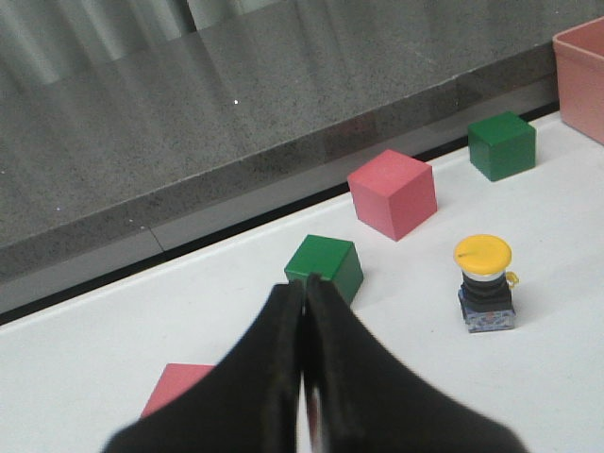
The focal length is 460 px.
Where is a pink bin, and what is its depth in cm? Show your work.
Position in the image: (579, 44)
Endpoints: (578, 26), (578, 129)
Apparent size = 129 - 26 = 103 px
Actual size ~ 10.8 cm
Distance from the camera = focal length * actual size / apparent size = 460 * 10.8 / 103 = 48.2 cm
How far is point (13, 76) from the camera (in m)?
1.007
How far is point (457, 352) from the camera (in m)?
0.358
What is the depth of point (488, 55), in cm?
51.2
